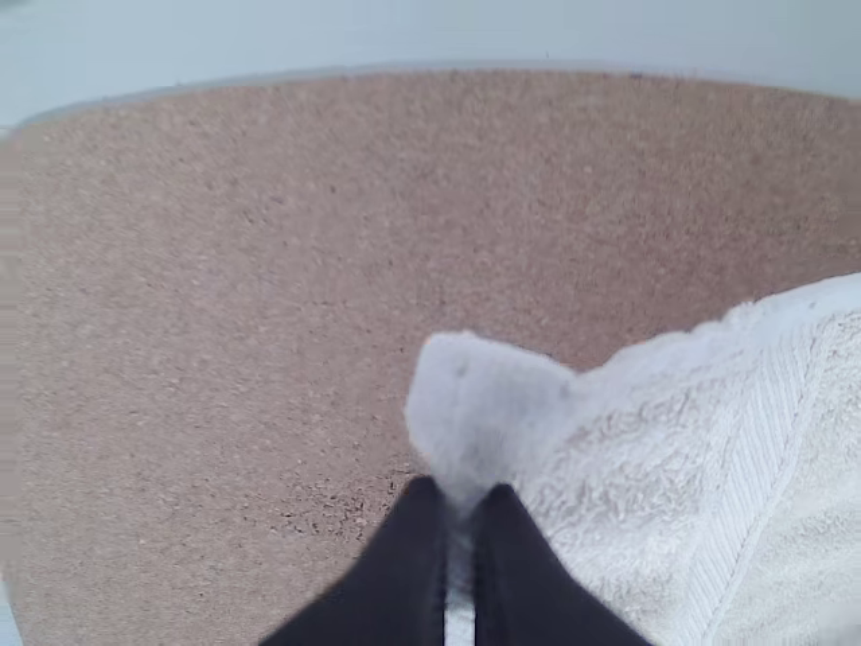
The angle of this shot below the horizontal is 84°.
